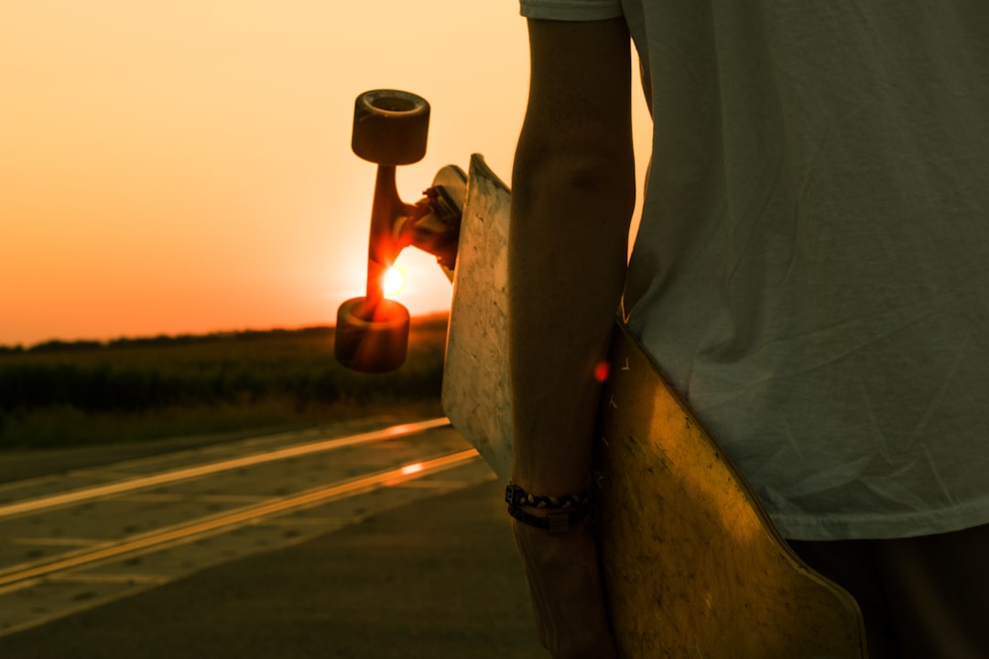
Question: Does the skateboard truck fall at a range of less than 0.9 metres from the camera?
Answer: no

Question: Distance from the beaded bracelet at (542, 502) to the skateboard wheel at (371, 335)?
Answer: around 0.31 metres

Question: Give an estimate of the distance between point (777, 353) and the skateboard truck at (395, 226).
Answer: around 0.45 metres

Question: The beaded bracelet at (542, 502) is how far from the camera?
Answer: around 1.31 metres

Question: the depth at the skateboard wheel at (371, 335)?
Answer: around 1.56 metres

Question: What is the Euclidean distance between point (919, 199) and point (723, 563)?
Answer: around 0.27 metres

